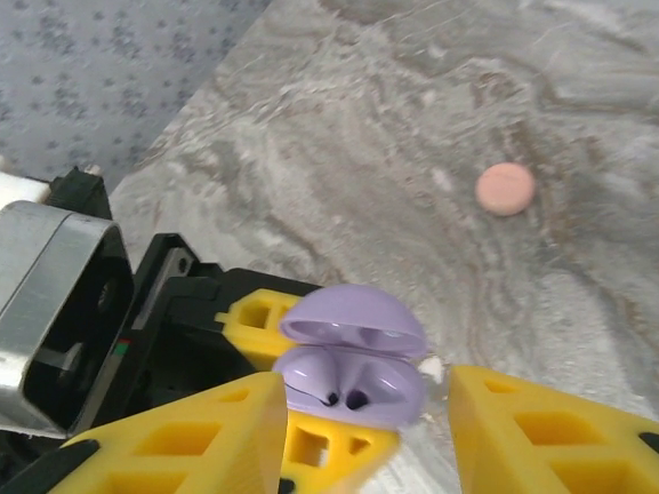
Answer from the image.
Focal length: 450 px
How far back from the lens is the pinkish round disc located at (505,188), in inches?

approximately 15.2 in

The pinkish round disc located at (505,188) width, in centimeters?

approximately 5.0 cm

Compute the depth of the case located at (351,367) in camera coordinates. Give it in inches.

approximately 5.4 in

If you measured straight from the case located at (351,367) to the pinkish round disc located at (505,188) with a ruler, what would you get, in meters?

approximately 0.290 m

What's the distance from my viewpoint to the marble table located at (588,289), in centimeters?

approximately 34.3 cm

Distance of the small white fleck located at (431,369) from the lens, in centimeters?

approximately 35.9 cm

